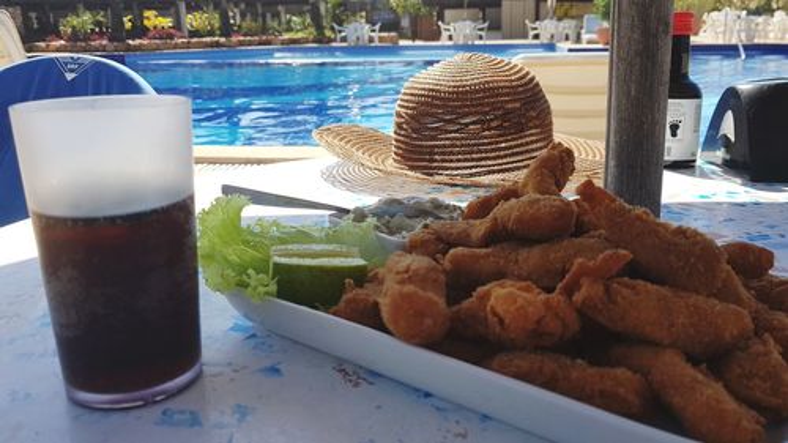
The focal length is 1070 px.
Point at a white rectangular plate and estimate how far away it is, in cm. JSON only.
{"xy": [448, 375], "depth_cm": 52.0}
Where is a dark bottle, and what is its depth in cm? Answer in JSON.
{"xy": [681, 100], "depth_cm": 96.3}
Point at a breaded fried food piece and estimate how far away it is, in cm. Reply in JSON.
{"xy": [656, 311], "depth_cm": 50.1}
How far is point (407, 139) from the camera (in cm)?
104.3
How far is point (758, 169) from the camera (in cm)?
95.8
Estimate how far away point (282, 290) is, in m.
0.594
